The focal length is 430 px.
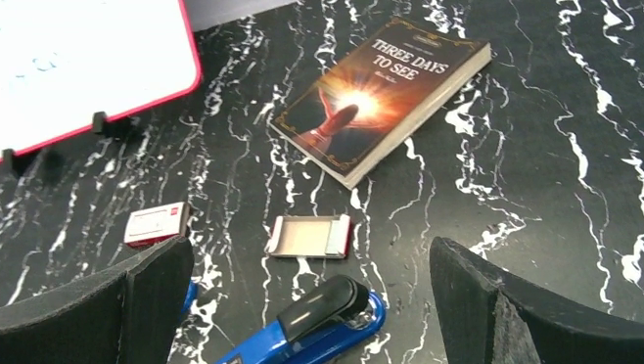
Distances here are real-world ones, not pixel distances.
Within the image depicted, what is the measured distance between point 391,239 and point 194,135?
29.9 centimetres

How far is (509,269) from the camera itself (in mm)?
324

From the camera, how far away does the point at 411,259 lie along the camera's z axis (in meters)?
0.35

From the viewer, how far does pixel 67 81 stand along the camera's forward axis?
0.55 meters

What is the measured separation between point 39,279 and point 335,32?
0.47m

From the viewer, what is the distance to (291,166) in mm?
457

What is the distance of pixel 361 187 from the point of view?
41.2 cm

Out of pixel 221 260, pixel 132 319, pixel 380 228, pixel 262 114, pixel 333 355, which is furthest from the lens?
pixel 262 114

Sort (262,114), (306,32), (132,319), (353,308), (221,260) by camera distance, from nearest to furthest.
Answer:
1. (132,319)
2. (353,308)
3. (221,260)
4. (262,114)
5. (306,32)

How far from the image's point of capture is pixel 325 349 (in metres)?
0.33

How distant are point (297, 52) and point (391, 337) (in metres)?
0.39

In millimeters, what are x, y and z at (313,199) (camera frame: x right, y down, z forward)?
(-8, 17, 423)

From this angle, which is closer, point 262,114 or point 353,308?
point 353,308

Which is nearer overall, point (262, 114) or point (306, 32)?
point (262, 114)

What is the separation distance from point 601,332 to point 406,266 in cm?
29.9

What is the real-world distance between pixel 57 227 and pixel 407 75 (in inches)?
18.07

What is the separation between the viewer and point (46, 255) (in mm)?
506

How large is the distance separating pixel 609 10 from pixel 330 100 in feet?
0.99

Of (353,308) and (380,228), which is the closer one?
(353,308)

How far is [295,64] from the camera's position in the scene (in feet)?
1.82

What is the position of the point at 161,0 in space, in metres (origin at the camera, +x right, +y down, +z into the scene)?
(-0.190, -0.215, 0.512)

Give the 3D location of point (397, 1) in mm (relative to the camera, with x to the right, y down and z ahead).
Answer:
(99, -235, 556)

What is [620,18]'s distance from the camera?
42.4 cm
